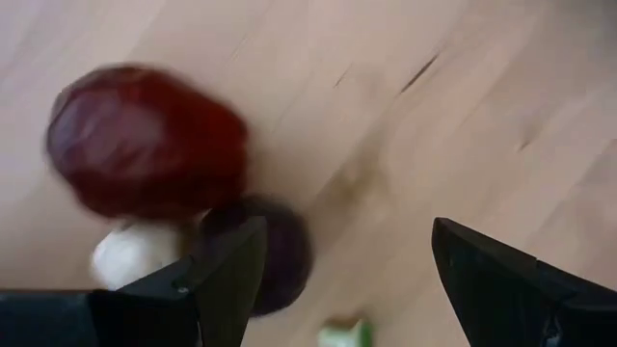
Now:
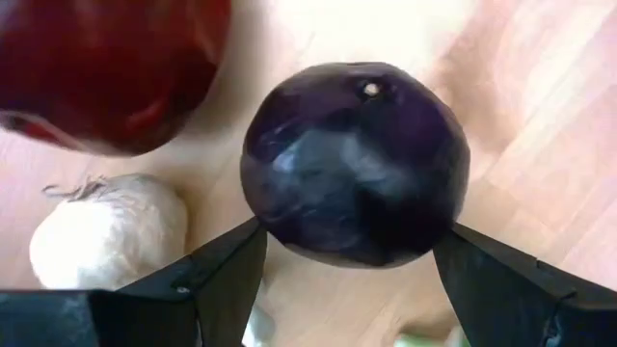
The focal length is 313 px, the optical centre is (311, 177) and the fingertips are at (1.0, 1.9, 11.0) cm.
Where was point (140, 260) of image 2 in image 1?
[159, 265]
